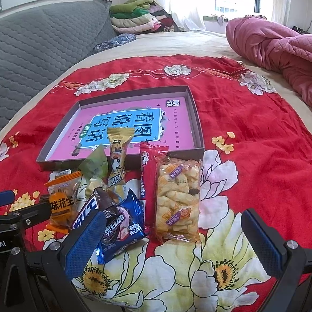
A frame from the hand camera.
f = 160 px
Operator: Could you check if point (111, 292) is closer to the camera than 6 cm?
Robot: Nope.
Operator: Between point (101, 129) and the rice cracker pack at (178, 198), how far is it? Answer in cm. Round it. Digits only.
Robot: 24
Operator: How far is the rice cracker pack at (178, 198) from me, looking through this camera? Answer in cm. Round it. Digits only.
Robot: 17
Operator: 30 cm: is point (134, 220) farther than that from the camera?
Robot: Nope.
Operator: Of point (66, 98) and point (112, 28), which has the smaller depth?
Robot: point (66, 98)
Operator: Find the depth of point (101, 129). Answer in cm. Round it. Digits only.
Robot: 33
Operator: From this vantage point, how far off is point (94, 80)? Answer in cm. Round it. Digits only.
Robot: 55
